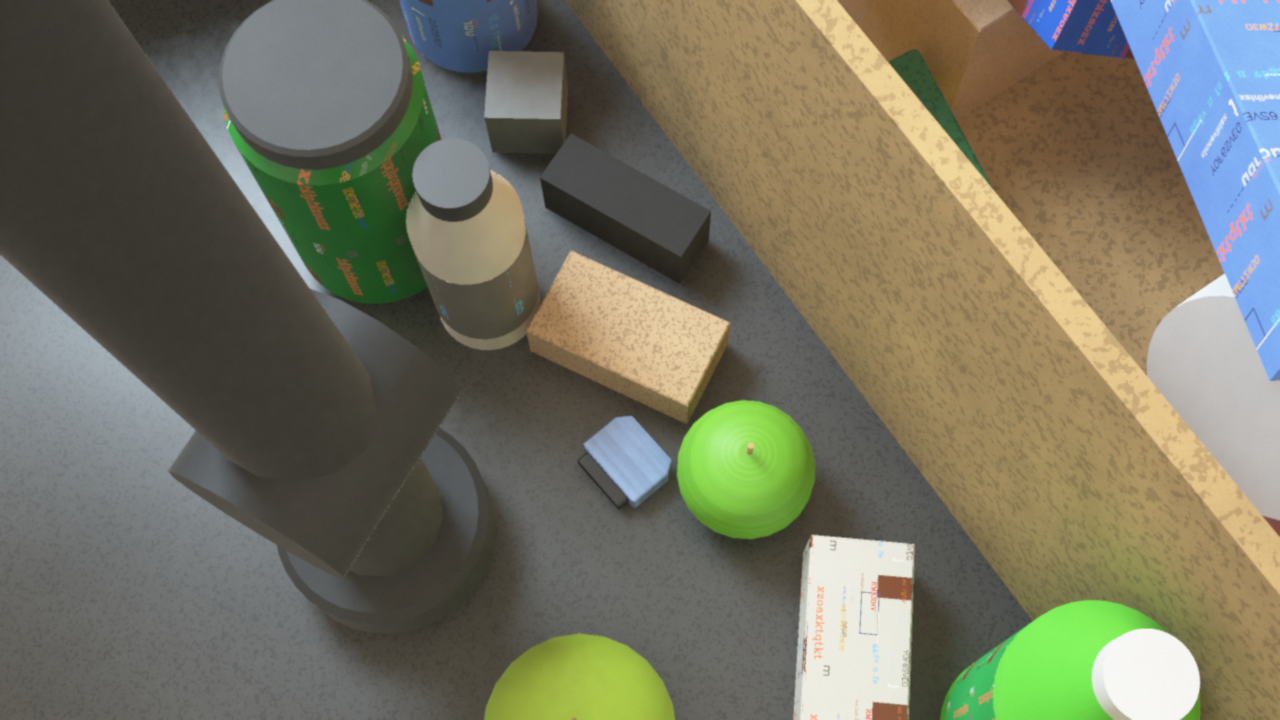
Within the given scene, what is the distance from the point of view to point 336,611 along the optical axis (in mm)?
633

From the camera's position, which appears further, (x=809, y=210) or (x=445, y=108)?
(x=445, y=108)

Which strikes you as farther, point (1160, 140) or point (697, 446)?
point (1160, 140)

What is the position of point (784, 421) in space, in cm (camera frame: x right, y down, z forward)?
(6.2, 2.6, 64.3)

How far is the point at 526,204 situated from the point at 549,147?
0.03 metres

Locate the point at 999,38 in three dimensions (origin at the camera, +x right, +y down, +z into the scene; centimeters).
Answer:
(16.1, -14.4, 67.4)

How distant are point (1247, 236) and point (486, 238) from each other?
0.937 ft

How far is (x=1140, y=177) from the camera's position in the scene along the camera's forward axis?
72.7 cm

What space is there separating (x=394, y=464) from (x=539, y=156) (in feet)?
0.87

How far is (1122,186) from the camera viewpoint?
0.72 metres

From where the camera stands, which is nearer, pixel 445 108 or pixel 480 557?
pixel 480 557

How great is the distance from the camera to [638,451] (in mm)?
676

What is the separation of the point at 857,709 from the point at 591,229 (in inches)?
10.11

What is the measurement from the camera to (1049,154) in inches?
28.80

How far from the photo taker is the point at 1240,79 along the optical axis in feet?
1.59

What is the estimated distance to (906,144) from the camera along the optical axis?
0.50m

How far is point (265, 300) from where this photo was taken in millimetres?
398
